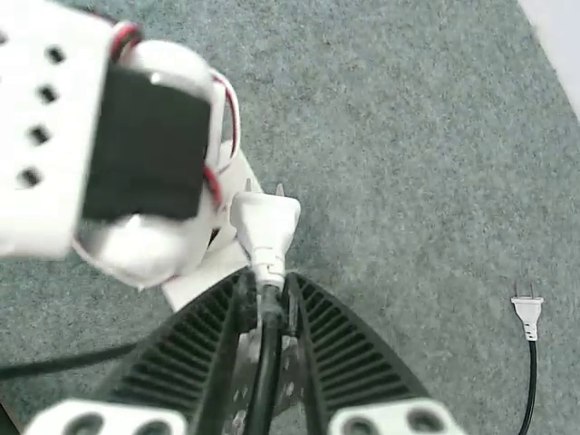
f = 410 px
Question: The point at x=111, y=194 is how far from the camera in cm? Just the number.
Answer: 10.6

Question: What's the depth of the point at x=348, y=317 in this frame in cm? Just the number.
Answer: 10.7

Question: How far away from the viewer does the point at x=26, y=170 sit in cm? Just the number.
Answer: 9.7

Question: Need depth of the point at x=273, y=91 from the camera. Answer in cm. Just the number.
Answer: 33.0

